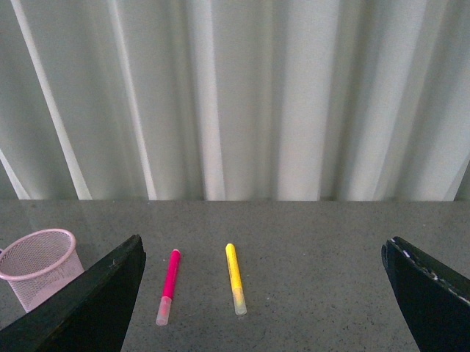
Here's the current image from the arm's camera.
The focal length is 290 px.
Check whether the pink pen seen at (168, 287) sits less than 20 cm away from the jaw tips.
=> No.
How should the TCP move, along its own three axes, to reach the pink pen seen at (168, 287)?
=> Left by 10.8 cm, then down by 28.3 cm, then forward by 21.6 cm.
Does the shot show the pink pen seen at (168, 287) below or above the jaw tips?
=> Below.
